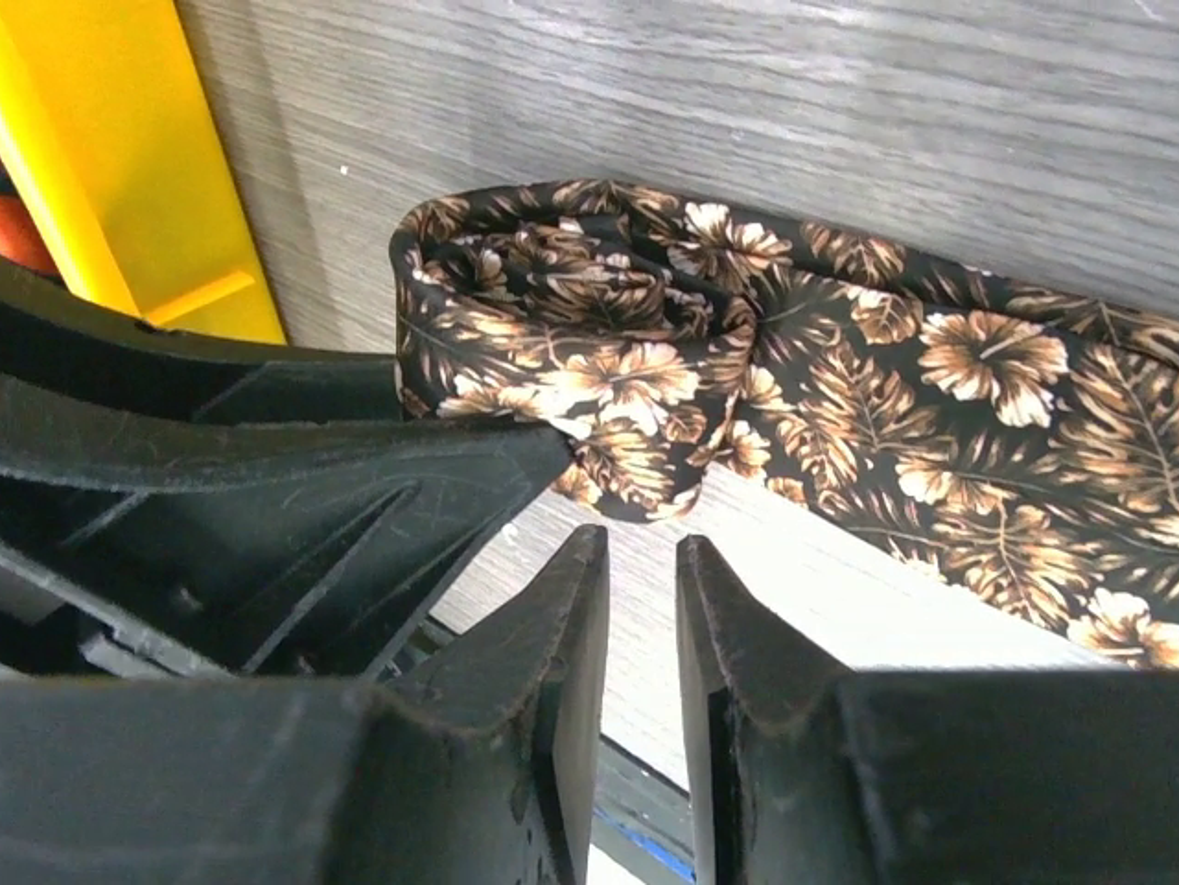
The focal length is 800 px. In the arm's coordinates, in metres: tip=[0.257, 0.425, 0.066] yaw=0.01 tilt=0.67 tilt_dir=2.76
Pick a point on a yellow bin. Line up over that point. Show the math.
Yellow bin: pixel (76, 72)
Where the gripper would land: (760, 434)
Error right in the image ≈ -0.190 m
Error up in the image ≈ 0.061 m
Image right, in the arm's axes = (cos(yaw), sin(yaw)) = (cos(0.01), sin(0.01)) = (1.000, 0.010)
Image up, in the arm's axes = (-sin(yaw), cos(yaw)) = (-0.010, 1.000)
Move = error right × image right + error up × image up = -0.190 × (1.000, 0.010) + 0.061 × (-0.010, 1.000) = (-0.191, 0.059) m
Goal = tip + move = (0.257, 0.425) + (-0.191, 0.059) = (0.066, 0.484) m
Distance to move = √((-0.191)² + 0.059²) = 0.200 m
Lined up already (within 0.02 m)? 0.200 ≥ 0.02, so no
